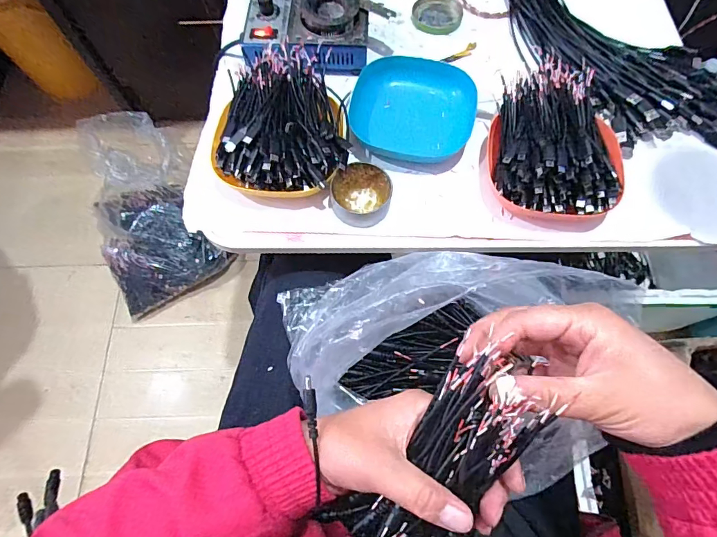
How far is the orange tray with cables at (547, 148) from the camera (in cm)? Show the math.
Endpoints: (555, 57), (555, 220)
Real span ≈ 16.9 cm
Span in the image = 220 − 57 = 163 px
Focal length ≈ 420 px
Distance from the camera = focal length × real span / span in the image = 420 × 16.9 / 163 = 43.5 cm
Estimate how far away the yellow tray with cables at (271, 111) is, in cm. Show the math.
Endpoints: (279, 45), (279, 199)
Real span ≈ 16.8 cm
Span in the image = 199 − 45 = 154 px
Distance from the camera = focal length × real span / span in the image = 420 × 16.8 / 154 = 45.8 cm
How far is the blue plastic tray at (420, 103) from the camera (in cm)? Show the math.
Endpoints: (347, 110), (477, 110)
Real span ≈ 15.1 cm
Span in the image = 477 − 347 = 130 px
Distance from the camera = focal length × real span / span in the image = 420 × 15.1 / 130 = 48.8 cm
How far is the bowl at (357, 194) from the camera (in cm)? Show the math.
Endpoints: (361, 162), (362, 227)
Real span ≈ 6.9 cm
Span in the image = √((362 − 361)² + (227 − 162)²) = 65 px
Distance from the camera = focal length × real span / span in the image = 420 × 6.9 / 65 = 44.6 cm
